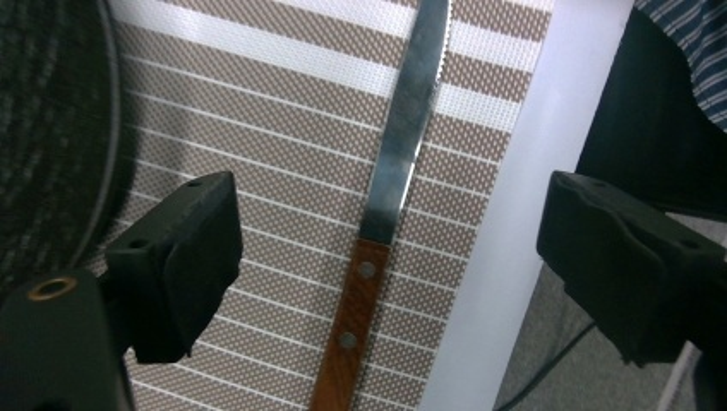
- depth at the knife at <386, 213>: 14 cm
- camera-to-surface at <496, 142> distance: 14 cm
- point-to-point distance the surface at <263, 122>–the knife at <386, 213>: 6 cm
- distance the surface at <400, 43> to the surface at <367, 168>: 5 cm
